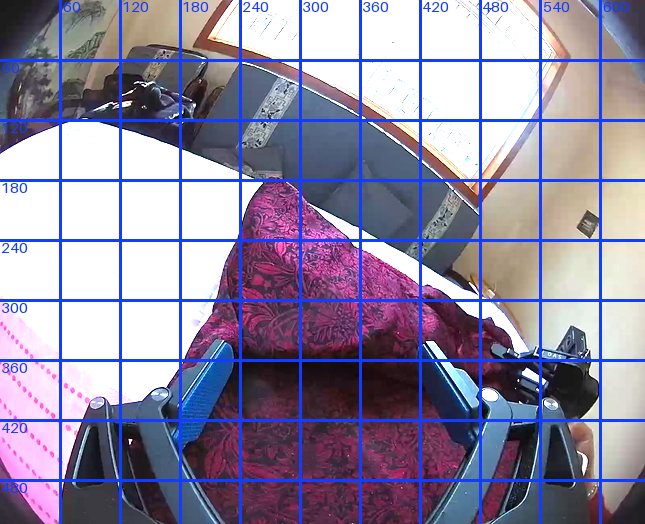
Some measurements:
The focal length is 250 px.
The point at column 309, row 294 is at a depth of 5.5 inches.
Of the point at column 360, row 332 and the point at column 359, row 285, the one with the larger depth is the point at column 359, row 285.
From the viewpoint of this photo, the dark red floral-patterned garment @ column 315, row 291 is 5.6 inches away.
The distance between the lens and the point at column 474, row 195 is 53.7 inches.
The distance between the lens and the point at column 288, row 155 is 40.4 inches.
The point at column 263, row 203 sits 7.0 inches from the camera.
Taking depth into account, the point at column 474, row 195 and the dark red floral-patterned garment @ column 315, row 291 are 65.5 inches apart.
